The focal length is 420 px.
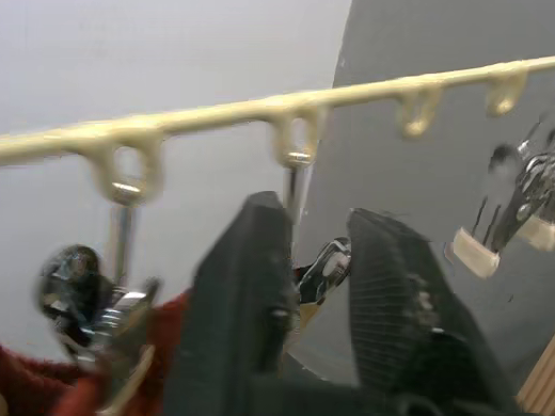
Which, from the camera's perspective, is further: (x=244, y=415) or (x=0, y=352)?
(x=0, y=352)

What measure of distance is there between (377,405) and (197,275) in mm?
36

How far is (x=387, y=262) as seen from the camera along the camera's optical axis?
80mm

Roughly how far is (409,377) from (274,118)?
80 mm

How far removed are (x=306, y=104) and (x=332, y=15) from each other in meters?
0.856

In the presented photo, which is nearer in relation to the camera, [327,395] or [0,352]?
[327,395]

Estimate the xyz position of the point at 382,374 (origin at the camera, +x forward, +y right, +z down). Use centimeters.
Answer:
(7.3, 1.8, 2.9)

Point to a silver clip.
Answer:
(317, 267)

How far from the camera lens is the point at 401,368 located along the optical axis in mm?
69

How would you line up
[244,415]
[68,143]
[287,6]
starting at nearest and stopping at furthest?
1. [244,415]
2. [68,143]
3. [287,6]

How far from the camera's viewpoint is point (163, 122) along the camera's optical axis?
11.5 centimetres

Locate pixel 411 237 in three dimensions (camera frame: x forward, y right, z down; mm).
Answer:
(84, 27, 6)

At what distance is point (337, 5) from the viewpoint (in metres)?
0.884

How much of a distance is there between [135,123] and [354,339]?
7.6 cm

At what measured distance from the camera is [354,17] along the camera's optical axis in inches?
34.78

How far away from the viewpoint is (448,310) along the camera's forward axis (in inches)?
2.71

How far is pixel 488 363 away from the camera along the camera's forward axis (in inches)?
2.56

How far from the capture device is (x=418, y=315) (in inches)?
2.67
